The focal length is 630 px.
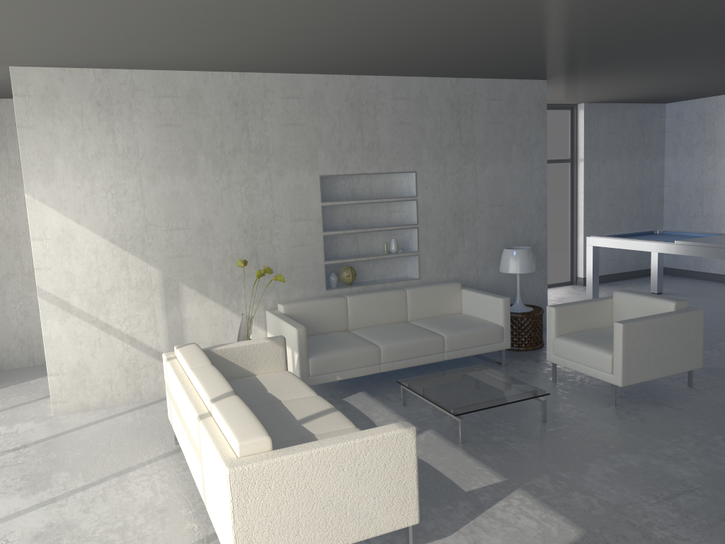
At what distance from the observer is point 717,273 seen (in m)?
8.62

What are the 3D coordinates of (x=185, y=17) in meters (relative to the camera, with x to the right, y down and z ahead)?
(-0.92, -1.32, 3.27)

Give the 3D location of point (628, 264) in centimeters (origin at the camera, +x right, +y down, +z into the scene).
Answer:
(387, -11, 913)

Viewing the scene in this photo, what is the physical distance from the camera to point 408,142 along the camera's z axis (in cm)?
561

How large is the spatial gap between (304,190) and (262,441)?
123 inches

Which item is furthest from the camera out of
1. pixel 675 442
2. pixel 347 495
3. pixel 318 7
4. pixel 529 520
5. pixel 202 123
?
pixel 202 123

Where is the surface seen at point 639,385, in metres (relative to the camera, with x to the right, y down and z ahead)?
(2.07, 0.85, 4.70)

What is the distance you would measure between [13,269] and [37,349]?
0.80m

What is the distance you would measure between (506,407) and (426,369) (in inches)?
42.1

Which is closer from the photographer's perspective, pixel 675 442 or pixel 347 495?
pixel 347 495

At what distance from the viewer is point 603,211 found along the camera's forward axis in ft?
28.9

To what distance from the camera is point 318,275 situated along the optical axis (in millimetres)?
5397

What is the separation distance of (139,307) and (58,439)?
109cm

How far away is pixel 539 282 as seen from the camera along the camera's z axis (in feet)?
21.0

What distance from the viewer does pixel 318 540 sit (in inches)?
98.2

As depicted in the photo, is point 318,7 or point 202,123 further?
point 202,123

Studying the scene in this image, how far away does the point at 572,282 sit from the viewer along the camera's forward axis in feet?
29.4

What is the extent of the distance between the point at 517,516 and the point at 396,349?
1.97m

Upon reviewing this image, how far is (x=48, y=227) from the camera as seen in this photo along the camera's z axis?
449 centimetres

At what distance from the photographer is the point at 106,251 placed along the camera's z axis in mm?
4672

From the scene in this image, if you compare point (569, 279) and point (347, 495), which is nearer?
point (347, 495)

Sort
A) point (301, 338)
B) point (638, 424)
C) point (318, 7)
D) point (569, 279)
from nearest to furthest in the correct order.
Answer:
point (318, 7)
point (638, 424)
point (301, 338)
point (569, 279)

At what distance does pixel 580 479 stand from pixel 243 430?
6.15 feet
